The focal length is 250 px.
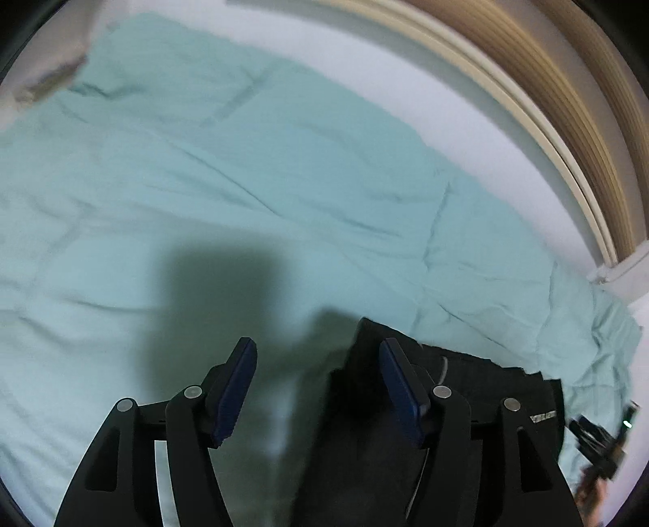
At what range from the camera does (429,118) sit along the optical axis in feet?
1.34

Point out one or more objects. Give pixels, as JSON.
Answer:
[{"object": "shadowed quilt", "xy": [243, 183]}]

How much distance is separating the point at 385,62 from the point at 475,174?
1.064ft

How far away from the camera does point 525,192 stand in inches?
18.15

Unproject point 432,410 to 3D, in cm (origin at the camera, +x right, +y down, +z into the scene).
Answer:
(3.8, 4.7, 7.1)

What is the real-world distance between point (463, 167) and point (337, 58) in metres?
0.36

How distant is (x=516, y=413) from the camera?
56mm

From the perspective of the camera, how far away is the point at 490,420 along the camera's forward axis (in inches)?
2.35

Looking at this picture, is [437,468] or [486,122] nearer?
[437,468]

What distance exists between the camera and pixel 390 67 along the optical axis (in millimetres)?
342

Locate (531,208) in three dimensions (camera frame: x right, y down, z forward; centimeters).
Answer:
(56.7, -17.7, 48.6)

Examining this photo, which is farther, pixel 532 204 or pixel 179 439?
pixel 532 204

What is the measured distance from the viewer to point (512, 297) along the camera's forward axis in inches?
16.25

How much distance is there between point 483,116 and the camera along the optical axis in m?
0.36

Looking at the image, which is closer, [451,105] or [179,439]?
[179,439]

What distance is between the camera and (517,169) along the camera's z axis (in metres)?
0.42

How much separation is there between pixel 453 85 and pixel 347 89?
0.702 feet
